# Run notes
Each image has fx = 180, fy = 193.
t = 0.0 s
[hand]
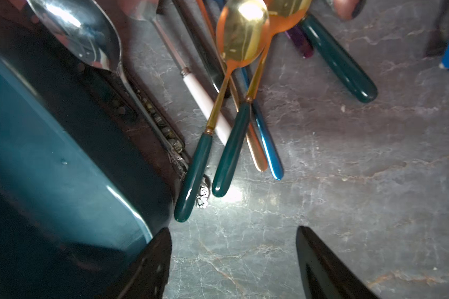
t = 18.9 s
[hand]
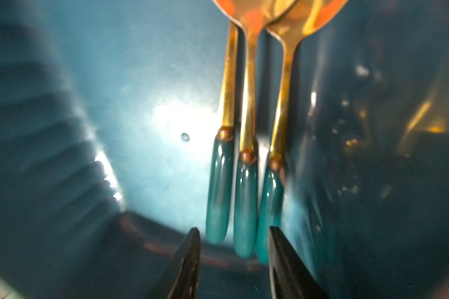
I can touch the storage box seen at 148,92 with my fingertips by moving five centimetres left, seven centimetres up and three centimetres forward.
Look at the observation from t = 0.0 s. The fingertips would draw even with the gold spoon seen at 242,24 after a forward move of nine centimetres.
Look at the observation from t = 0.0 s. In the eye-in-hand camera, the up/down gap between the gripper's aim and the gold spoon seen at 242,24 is ten centimetres up.
